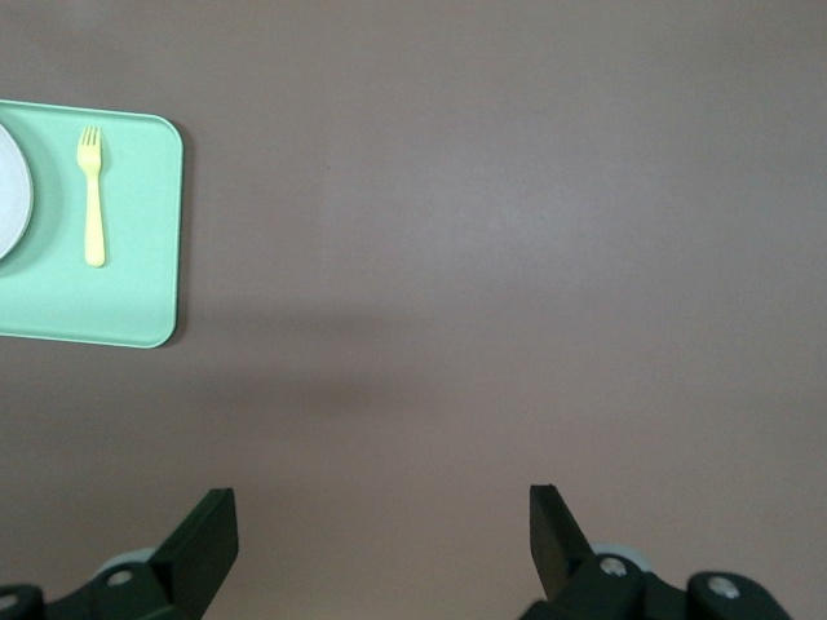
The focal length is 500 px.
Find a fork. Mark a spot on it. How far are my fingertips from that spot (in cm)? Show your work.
Where the fingertips would meet: at (383, 494), depth ~ 16.4 cm
Fork: at (92, 194), depth ~ 56.9 cm
Ahead = object depth - fingertip depth = 56.9 - 16.4 = 40.5 cm
Right of the fingertips ~ -36.2 cm
Down from the fingertips ~ -19.5 cm
Distance = sqrt(ahead**2 + right**2 + down**2) = sqrt(40.5**2 + (-36.2)**2 + (-19.5)**2) = 57.7 cm
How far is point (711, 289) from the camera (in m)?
0.586
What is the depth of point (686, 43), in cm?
55.6
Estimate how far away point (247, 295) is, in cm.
58.7
